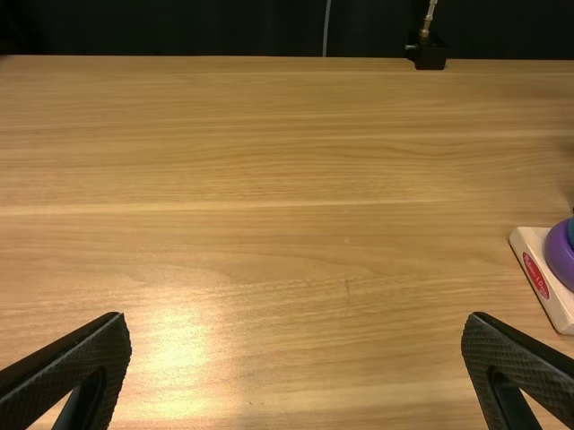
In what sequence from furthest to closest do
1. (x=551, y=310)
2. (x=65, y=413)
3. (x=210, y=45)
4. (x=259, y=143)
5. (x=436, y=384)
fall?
(x=210, y=45) → (x=259, y=143) → (x=551, y=310) → (x=436, y=384) → (x=65, y=413)

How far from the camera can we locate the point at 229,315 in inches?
9.02

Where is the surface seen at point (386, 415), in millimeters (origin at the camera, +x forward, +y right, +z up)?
(189, 52, -110)

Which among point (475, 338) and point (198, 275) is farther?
point (198, 275)

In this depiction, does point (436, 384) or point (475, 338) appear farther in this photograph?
point (436, 384)

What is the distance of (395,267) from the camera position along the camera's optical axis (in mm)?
263

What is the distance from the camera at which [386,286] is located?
0.822ft

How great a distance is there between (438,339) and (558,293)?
8.8 cm

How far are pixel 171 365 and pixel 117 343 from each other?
5.74 inches

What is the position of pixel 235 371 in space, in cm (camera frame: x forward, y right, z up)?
(20.3, -3.2, -9.2)

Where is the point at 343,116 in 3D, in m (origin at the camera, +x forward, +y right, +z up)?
(0.429, 0.065, 0.119)

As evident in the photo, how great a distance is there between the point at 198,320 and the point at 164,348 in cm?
2.6

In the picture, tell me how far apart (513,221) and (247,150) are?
0.257 metres

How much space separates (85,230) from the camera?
0.278 m

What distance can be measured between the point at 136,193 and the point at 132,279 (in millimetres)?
95

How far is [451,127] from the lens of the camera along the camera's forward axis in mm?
418

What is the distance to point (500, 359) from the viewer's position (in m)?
0.068

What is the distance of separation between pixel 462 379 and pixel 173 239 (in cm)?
21.9

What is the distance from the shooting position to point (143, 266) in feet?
0.836

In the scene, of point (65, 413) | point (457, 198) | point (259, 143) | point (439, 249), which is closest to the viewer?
point (65, 413)

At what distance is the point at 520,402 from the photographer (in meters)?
0.064

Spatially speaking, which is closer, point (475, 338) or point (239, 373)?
point (475, 338)

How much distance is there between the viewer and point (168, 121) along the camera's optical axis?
40.5 centimetres
